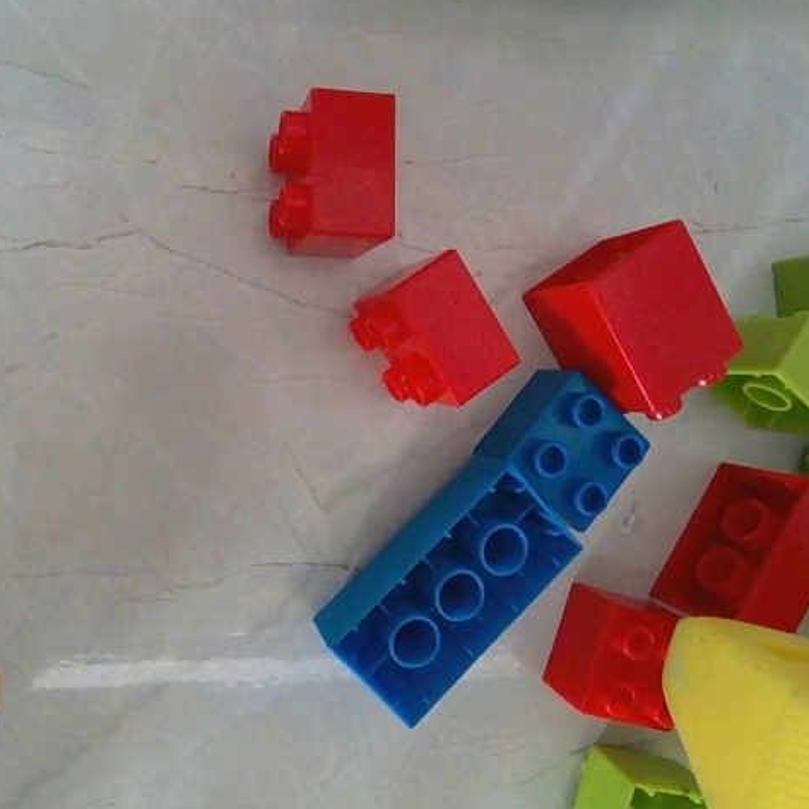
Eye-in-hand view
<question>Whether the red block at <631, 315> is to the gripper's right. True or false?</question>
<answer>True</answer>
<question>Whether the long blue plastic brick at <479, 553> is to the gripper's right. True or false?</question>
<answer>True</answer>
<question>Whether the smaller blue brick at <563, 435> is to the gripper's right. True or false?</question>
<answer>True</answer>
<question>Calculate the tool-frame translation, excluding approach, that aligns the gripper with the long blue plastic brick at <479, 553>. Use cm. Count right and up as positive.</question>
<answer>3.8, -3.4</answer>
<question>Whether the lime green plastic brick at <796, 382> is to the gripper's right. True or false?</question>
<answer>True</answer>
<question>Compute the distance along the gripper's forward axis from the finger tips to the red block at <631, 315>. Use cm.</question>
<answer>8.8</answer>
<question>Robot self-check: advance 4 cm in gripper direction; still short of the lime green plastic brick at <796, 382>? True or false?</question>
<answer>True</answer>
